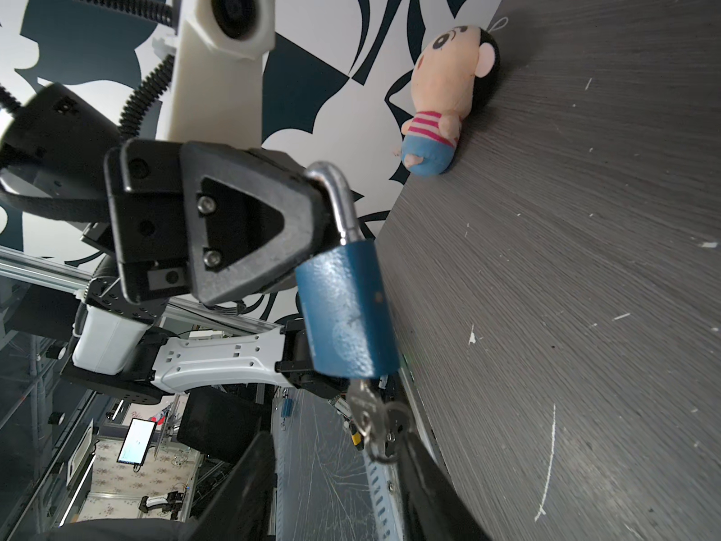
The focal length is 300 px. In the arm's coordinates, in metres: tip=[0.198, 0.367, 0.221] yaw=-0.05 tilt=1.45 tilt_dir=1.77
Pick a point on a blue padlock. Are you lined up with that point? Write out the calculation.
Blue padlock: at (346, 314)
Where the gripper would land, going straight down: (684, 517)
Gap right in the image ≈ 0.035 m (measured in the arm's xy plane; from this camera angle, the point appears left of the landing spot)
Gap up in the image ≈ 0.018 m
Image right, in the arm's axes = (cos(yaw), sin(yaw)) = (cos(-0.05), sin(-0.05)) = (0.999, -0.050)
Image up, in the arm's axes = (-sin(yaw), cos(yaw)) = (0.050, 0.999)
Move = gap right · image right + gap up · image up = 0.035 · (0.999, -0.050) + 0.018 · (0.050, 0.999) = (0.036, 0.016) m
Goal = tip + move = (0.198, 0.367) + (0.036, 0.016) = (0.234, 0.383) m
Length of the move = √(0.036² + 0.016²) = 0.039 m
Lined up (within 0.02 m)? 0.039 ≥ 0.02, so no
